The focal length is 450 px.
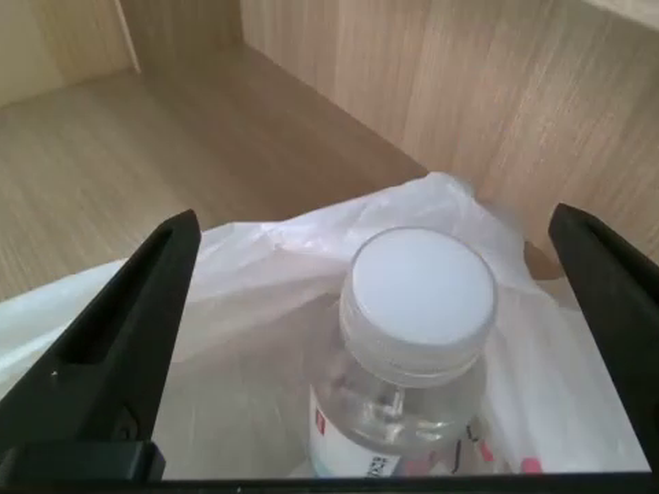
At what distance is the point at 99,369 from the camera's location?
0.074 m

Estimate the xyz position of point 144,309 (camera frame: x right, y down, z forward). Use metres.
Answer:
(-0.036, 0.012, 0.087)

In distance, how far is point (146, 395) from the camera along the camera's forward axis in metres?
0.087

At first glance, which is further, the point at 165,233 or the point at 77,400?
the point at 165,233

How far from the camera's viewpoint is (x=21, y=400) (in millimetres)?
69

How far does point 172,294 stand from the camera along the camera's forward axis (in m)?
0.102

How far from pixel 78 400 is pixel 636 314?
0.099 m

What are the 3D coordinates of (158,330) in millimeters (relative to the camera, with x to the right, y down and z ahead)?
(-35, 17, 94)

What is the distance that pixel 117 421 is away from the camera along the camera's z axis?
7.5cm

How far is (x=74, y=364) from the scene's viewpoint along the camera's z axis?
0.077 meters

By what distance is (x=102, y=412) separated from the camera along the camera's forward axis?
0.071 metres

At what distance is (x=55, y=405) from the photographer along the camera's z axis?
6.8cm

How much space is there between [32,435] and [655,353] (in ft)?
0.336

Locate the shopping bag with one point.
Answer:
(243, 357)
